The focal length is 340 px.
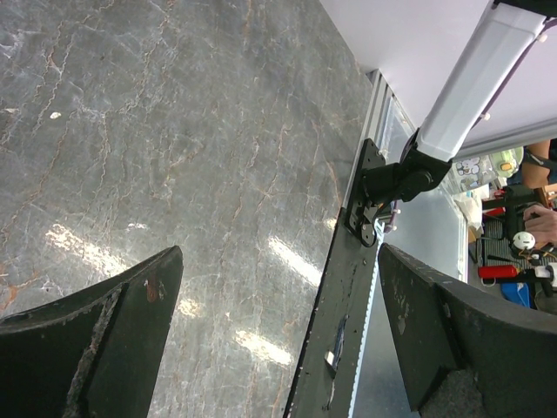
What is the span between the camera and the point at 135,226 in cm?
29.7

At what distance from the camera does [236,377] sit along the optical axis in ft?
1.136

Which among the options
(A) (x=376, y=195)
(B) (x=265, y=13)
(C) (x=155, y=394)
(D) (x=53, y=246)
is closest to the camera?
(D) (x=53, y=246)

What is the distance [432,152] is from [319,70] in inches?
9.13

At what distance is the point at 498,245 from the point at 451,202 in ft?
11.438

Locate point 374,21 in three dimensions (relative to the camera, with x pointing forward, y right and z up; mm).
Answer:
(665, 178, 371)

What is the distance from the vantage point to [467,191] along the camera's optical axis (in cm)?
90.9

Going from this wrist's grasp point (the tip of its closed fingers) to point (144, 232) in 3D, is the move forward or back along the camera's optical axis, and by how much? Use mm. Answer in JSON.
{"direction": "forward", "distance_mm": 153}

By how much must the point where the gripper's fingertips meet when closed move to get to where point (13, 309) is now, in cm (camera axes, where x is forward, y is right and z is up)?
(7.8, -18.0, -4.8)

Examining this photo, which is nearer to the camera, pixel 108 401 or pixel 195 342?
pixel 108 401

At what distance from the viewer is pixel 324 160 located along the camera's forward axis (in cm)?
53.2

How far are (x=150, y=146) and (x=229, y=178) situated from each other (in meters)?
0.093

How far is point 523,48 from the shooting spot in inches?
14.18

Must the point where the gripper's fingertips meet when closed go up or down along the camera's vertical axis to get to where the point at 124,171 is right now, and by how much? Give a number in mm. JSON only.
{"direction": "up", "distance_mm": 53}

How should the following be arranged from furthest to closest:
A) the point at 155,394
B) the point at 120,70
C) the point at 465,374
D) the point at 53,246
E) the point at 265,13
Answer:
the point at 265,13 → the point at 120,70 → the point at 155,394 → the point at 53,246 → the point at 465,374

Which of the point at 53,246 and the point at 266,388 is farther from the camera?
the point at 266,388

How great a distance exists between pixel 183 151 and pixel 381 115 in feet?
1.633

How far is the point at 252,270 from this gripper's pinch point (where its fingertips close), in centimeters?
24.5

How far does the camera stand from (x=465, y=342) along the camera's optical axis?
7.8 centimetres

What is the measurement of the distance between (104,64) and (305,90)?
11.84 inches

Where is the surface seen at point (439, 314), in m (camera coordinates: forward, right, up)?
(0.091, 0.042, -0.028)

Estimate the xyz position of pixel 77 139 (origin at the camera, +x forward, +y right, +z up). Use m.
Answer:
(0.274, -0.167, 0.057)

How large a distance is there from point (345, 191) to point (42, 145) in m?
0.416

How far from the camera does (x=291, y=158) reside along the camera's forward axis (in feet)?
1.551

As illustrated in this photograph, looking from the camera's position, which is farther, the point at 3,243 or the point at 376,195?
the point at 376,195

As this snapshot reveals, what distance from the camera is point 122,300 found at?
94mm

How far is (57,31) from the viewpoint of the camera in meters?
0.277
